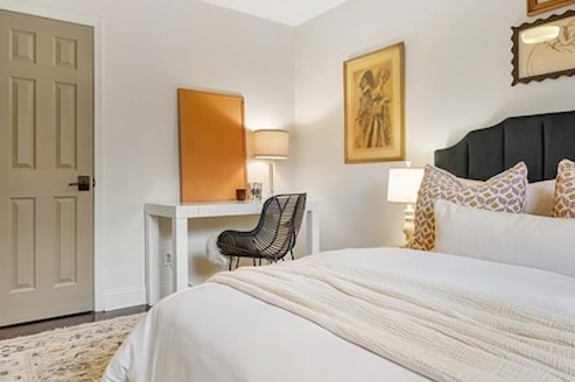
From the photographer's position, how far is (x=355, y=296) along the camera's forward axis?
1210 millimetres

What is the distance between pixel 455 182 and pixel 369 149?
1.32 meters

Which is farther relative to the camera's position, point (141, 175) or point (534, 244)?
point (141, 175)

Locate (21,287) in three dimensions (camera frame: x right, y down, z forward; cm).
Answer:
(-184, 66, 277)

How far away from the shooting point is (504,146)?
2.46 metres

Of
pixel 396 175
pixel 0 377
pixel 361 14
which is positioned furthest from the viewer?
pixel 361 14

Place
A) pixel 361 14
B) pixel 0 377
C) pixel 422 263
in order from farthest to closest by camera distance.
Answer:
pixel 361 14 > pixel 0 377 > pixel 422 263

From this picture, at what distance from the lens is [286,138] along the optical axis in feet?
12.7

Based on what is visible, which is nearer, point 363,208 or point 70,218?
point 70,218

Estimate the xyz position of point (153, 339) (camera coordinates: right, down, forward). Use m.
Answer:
(-0.44, 0.48, 1.34)

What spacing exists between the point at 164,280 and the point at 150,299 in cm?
20

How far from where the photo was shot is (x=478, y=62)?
2.73 metres

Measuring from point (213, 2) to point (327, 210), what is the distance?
217 centimetres

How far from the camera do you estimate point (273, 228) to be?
308 cm

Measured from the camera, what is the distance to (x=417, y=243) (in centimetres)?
223

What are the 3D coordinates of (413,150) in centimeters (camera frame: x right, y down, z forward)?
(94, -31, 314)

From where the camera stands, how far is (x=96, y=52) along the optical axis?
3.04 meters

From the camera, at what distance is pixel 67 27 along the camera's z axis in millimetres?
2926

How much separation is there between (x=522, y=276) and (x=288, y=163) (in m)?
3.07

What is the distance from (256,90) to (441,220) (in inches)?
102

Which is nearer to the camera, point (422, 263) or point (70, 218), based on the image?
point (422, 263)

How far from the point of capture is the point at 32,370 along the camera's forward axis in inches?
81.2

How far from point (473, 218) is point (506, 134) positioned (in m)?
0.95
